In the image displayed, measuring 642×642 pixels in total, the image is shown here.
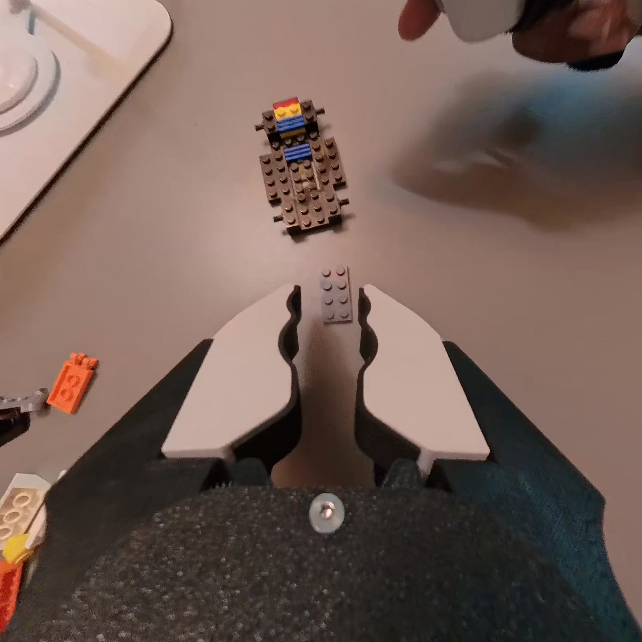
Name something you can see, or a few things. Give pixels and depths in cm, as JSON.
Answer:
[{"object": "car", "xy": [303, 171], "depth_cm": 18.0}, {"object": "grey plate", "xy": [337, 294], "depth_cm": 16.4}]

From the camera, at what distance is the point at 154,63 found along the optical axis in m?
0.209

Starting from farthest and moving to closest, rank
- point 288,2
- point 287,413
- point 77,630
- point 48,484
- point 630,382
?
point 288,2 → point 48,484 → point 630,382 → point 287,413 → point 77,630

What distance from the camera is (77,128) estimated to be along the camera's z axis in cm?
20.1

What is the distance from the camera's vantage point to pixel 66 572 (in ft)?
0.158

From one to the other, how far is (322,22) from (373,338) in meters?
0.239

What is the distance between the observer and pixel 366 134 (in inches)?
7.07

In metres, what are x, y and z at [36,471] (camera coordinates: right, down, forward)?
(-0.151, 0.079, 0.168)

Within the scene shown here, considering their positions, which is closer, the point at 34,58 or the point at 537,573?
the point at 537,573

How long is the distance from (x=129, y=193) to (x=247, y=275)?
10.1 centimetres

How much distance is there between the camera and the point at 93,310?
181 mm

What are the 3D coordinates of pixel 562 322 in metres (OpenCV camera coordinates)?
(0.126, 0.000, 0.148)

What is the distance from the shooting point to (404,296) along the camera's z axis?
0.161 m

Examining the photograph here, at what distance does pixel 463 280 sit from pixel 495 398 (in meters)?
0.100

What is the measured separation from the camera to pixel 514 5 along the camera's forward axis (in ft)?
0.337

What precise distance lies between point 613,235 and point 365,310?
0.498 feet

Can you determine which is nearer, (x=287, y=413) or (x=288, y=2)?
(x=287, y=413)

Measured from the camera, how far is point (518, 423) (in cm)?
6.8
